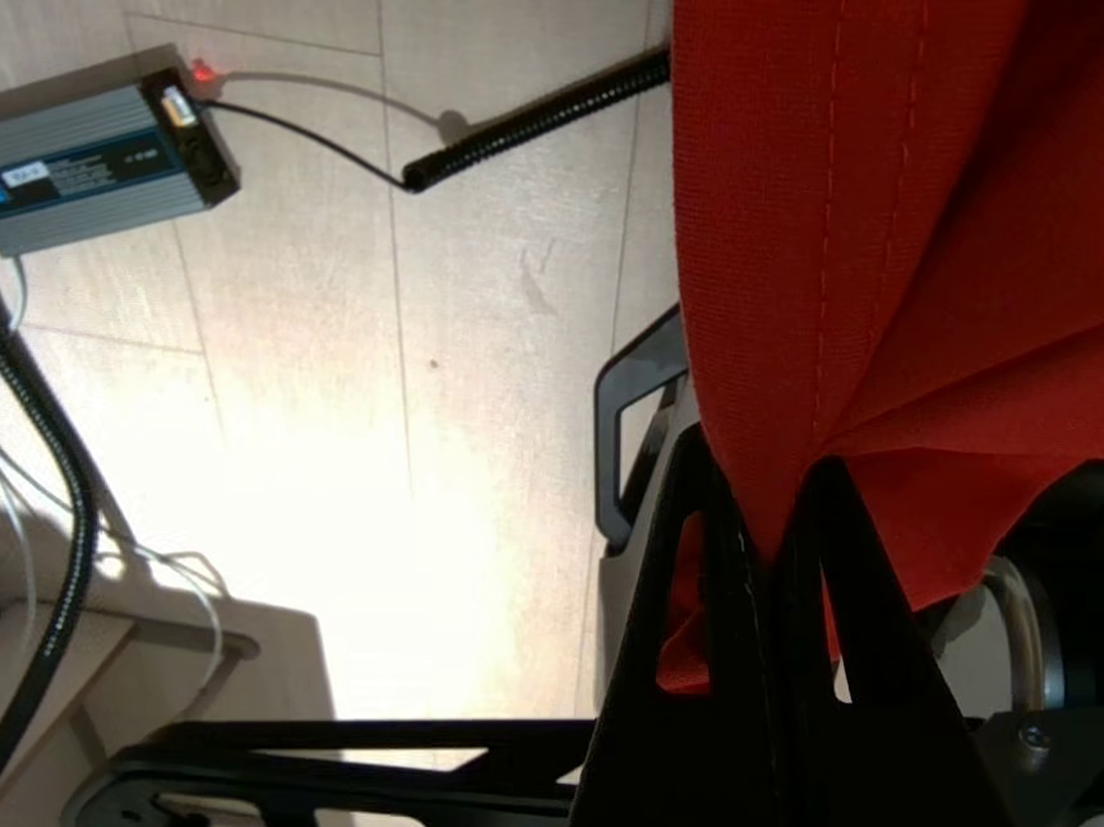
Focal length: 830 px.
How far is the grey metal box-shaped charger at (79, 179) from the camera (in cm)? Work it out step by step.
Real span ≈ 11.7 cm
Opposite edges: (58, 106), (96, 236)
Span in pixels = √((96 - 58)² + (236 - 106)²) = 135 px
Distance = focal length · real span / span in pixels = 830 · 11.7 / 135 = 71.9 cm
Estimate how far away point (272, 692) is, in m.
1.212
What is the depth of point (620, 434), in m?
0.600
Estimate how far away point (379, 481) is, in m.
0.942
